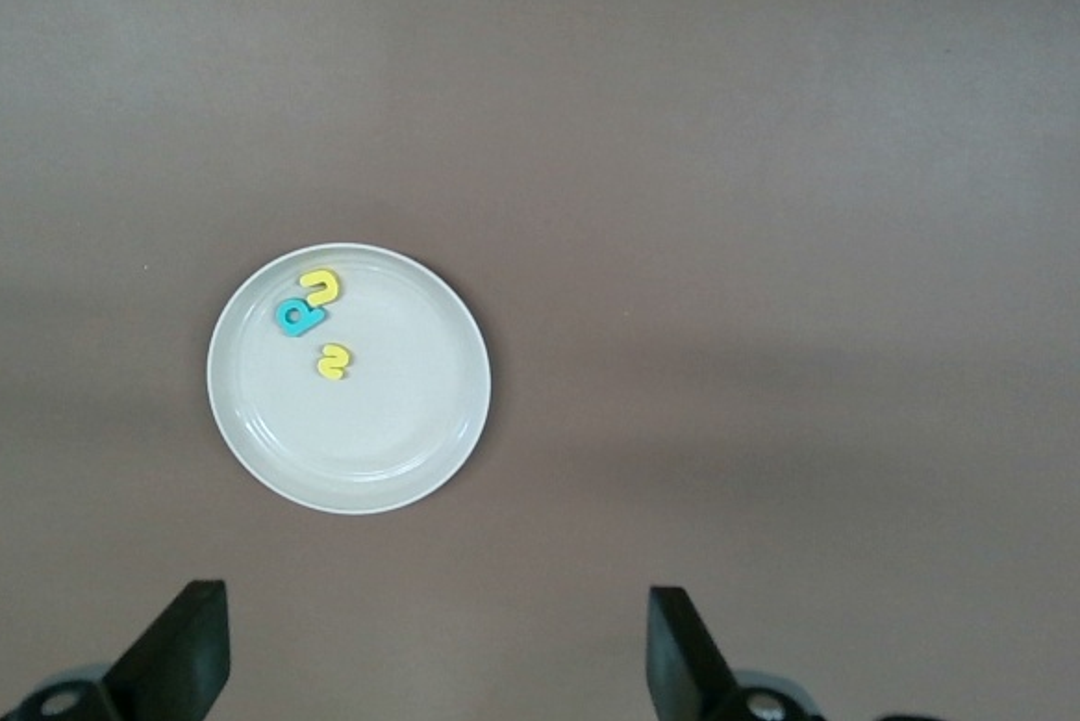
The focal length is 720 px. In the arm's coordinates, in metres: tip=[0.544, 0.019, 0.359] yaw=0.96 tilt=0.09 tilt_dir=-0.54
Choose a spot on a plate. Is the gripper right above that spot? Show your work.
Plate: pixel (365, 434)
Going straight down, the gripper lands at: (467, 325)
Error right in the picture ≈ -0.077 m
Error up in the picture ≈ -0.086 m
Picture right, in the arm's axes = (cos(yaw), sin(yaw)) = (cos(0.96), sin(0.96)) = (0.574, 0.819)
Picture up, in the arm's axes = (-sin(yaw), cos(yaw)) = (-0.819, 0.574)
Move = error right × picture right + error up × picture up = -0.077 × (0.574, 0.819) + (-0.086) × (-0.819, 0.574) = (0.026, -0.112) m
Goal = tip + move = (0.544, 0.019) + (0.026, -0.112) = (0.570, -0.093) m
Length of the move = √(0.026² + (-0.112)²) = 0.115 m
Lined up (within 0.02 m)? 0.115 ≥ 0.02, so no
